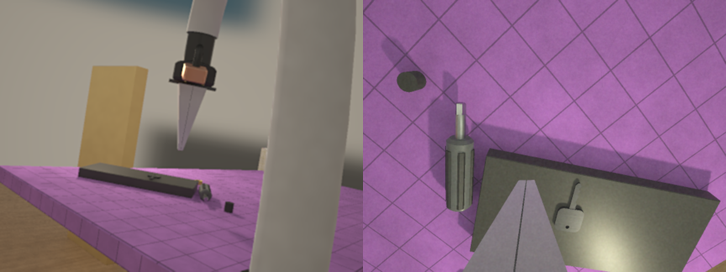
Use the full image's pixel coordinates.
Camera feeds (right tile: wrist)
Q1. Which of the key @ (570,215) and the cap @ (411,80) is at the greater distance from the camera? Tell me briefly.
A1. Looking at the key @ (570,215) and the cap @ (411,80), the one further back is the key.

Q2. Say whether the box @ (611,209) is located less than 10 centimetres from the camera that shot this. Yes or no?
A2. No.

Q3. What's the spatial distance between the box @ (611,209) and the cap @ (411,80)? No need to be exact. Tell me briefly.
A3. Taking depth into account, the box @ (611,209) and the cap @ (411,80) are 22 centimetres apart.

